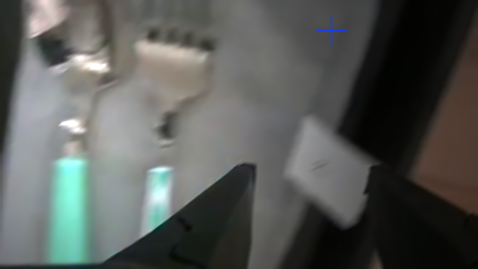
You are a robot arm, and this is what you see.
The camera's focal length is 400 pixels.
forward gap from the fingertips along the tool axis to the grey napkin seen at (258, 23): 0.071 m
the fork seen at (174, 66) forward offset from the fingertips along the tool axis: 0.064 m
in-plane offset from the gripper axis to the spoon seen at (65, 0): left 0.094 m, up 0.045 m
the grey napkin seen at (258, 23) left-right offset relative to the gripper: left 0.019 m
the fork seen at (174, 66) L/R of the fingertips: left
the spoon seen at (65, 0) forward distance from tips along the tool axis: 0.065 m
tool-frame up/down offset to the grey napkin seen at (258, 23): up 0.035 m
